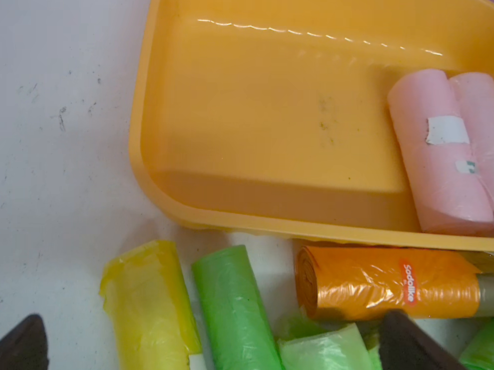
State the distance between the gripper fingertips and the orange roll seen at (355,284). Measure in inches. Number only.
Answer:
6.5
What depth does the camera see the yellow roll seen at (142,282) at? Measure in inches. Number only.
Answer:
8.0
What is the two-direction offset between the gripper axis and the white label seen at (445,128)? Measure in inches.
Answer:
7.9 right, 1.1 down
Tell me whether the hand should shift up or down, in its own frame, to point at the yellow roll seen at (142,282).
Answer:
down
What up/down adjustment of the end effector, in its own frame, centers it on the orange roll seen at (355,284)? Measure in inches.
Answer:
3.5 down
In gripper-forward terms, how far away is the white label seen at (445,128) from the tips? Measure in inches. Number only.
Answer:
7.7
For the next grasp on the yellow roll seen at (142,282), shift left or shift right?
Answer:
left
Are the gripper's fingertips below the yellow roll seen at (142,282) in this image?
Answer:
yes
